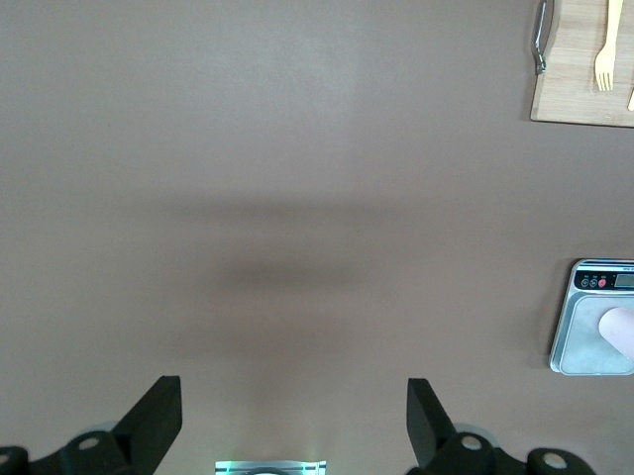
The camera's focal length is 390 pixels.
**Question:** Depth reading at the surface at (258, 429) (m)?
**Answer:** 0.647 metres

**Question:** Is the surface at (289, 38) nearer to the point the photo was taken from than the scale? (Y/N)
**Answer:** Y

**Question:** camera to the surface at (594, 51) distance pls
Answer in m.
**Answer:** 0.518 metres

